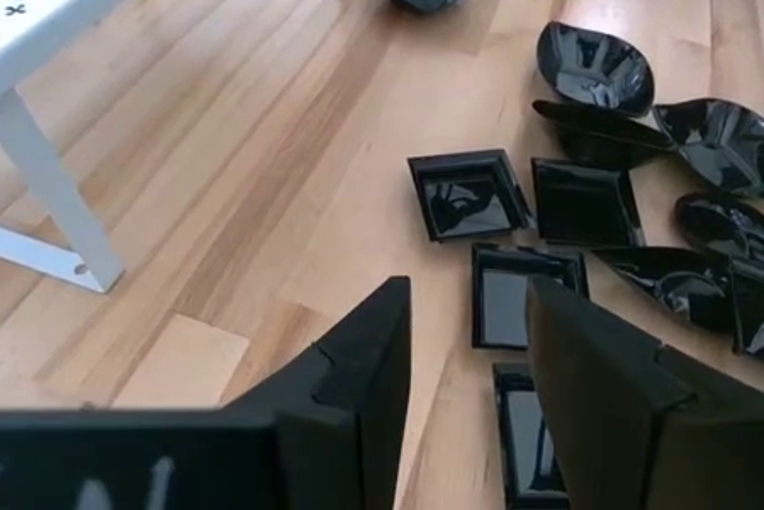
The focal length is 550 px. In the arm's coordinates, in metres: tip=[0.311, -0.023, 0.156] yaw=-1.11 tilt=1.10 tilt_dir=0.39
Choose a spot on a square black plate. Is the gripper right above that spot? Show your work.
Square black plate: pixel (472, 201)
Where the gripper would land: below the image
Gap right in the image ~ 0.038 m
Gap up in the image ~ 0.164 m
Image right, in the arm's axes = (cos(yaw), sin(yaw)) = (cos(-1.11), sin(-1.11)) = (0.445, -0.896)
Image up, in the arm's axes = (-sin(yaw), cos(yaw)) = (0.896, 0.445)
Move = gap right * image right + gap up * image up = 0.038 * (0.445, -0.896) + 0.164 * (0.896, 0.445) = (0.164, 0.039) m
Goal = tip + move = (0.311, -0.023) + (0.164, 0.039) = (0.475, 0.016) m
Distance to move = sqrt(0.164**2 + 0.039**2) = 0.169 m
Lined up (within 0.02 m)? 0.169 >= 0.02, so no
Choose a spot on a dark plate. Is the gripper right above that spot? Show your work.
Dark plate: pixel (735, 150)
Where the gripper would land: below the image
Gap right in the image ~ 0.210 m
Gap up in the image ~ 0.209 m
Image right, in the arm's axes = (cos(yaw), sin(yaw)) = (cos(-1.11), sin(-1.11)) = (0.445, -0.896)
Image up, in the arm's axes = (-sin(yaw), cos(yaw)) = (0.896, 0.445)
Move = gap right * image right + gap up * image up = 0.210 * (0.445, -0.896) + 0.209 * (0.896, 0.445) = (0.281, -0.095) m
Goal = tip + move = (0.311, -0.023) + (0.281, -0.095) = (0.592, -0.118) m
Distance to move = sqrt(0.281**2 + (-0.095)**2) = 0.297 m
Lined up (within 0.02 m)? 0.297 >= 0.02, so no
